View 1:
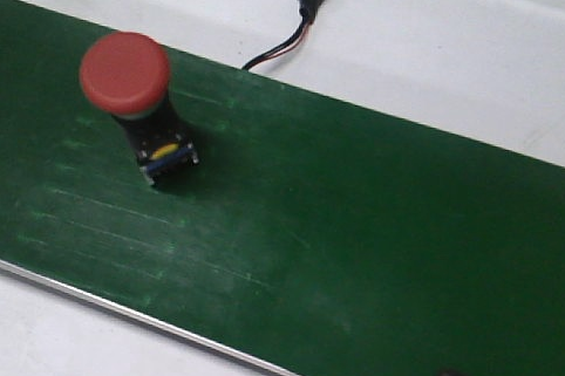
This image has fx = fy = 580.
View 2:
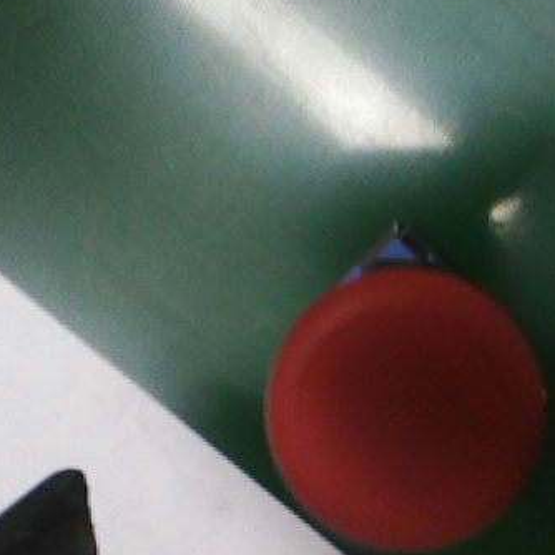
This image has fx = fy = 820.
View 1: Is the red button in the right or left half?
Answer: left
